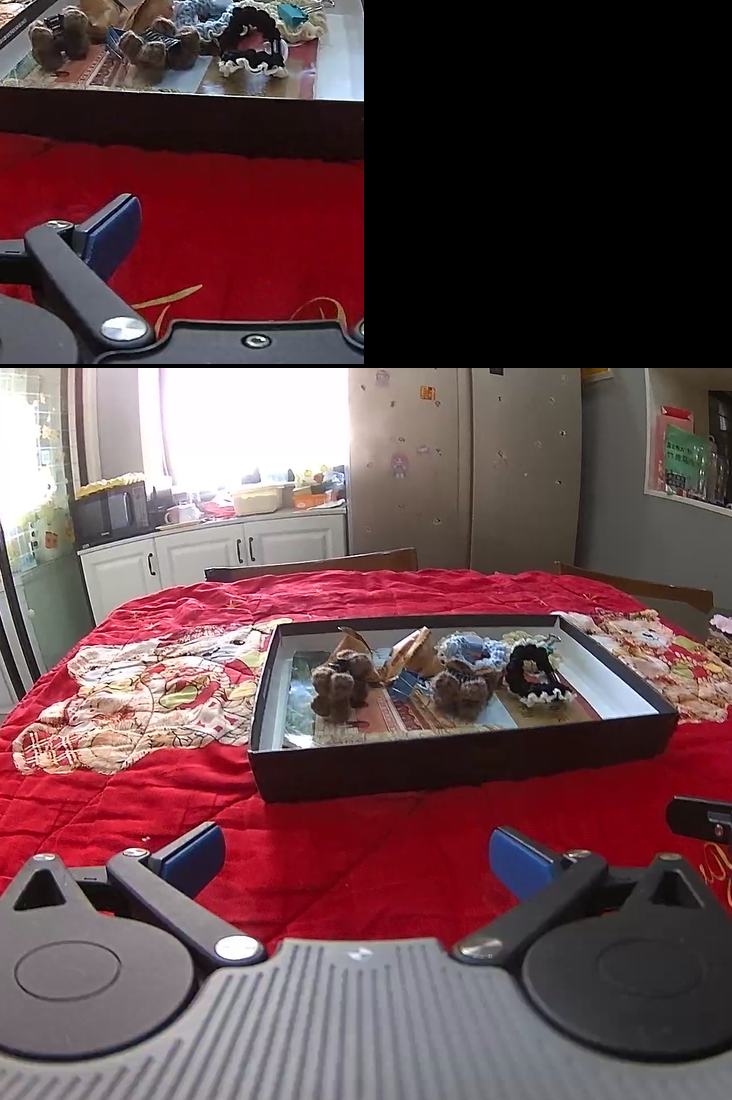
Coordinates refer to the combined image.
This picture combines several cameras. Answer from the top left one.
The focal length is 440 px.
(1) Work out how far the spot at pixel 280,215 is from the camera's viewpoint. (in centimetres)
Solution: Roughly 22.6 cm
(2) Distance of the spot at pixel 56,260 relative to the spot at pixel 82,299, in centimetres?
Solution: Roughly 1.5 cm
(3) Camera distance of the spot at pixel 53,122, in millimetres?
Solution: Roughly 288 mm
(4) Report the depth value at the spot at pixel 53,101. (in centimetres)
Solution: Roughly 27.4 cm
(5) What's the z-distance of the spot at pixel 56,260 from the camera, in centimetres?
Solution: Roughly 8.2 cm
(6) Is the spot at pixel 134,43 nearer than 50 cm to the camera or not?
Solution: Yes
